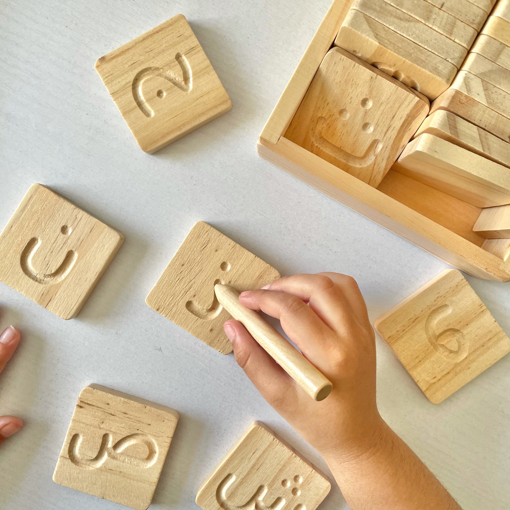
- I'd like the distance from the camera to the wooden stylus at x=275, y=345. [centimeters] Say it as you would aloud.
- twenty-seven centimetres
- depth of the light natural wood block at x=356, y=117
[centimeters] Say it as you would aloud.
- thirty-two centimetres
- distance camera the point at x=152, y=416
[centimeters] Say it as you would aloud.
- thirty-five centimetres
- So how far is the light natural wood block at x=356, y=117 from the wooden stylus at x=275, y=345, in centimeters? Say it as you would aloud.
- sixteen centimetres
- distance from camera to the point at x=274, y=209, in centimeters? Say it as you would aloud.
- thirty-six centimetres
